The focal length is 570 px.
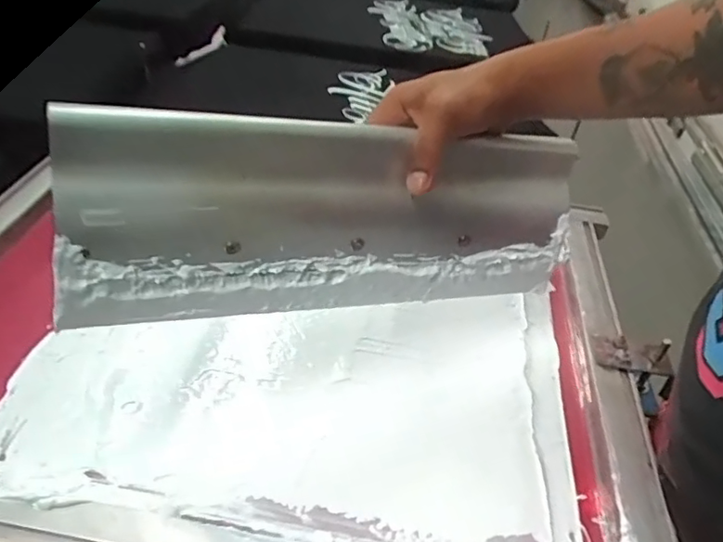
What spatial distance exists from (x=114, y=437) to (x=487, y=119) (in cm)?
38.3

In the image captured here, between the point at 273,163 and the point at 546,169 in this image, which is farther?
the point at 546,169

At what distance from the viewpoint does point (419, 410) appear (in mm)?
498

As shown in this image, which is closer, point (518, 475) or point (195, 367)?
point (518, 475)

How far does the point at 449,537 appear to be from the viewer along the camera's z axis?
1.368ft

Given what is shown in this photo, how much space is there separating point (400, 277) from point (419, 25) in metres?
1.07

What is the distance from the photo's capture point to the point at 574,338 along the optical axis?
56.7 centimetres

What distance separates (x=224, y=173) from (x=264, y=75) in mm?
850

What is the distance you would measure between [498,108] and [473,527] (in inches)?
12.39

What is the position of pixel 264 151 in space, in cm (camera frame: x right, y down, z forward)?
(-6.5, -7.9, 37.5)

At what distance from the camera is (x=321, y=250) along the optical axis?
1.365 feet

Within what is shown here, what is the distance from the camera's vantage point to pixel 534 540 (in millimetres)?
419

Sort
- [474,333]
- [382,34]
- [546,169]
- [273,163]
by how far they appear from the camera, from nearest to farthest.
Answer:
[273,163] < [546,169] < [474,333] < [382,34]

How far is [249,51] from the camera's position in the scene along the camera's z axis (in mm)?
1098

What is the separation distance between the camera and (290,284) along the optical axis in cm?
41.6

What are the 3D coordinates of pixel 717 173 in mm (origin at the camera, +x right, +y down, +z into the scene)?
(1510, -415, 2399)

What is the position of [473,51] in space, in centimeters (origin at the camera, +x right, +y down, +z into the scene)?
(25.5, -49.8, 128.5)

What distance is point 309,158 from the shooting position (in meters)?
0.39

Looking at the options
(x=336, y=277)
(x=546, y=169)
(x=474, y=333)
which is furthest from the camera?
(x=474, y=333)

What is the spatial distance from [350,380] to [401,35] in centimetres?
98.9

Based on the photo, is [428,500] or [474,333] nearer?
[428,500]

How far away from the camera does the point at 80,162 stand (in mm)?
334

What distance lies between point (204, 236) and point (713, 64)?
0.37 metres
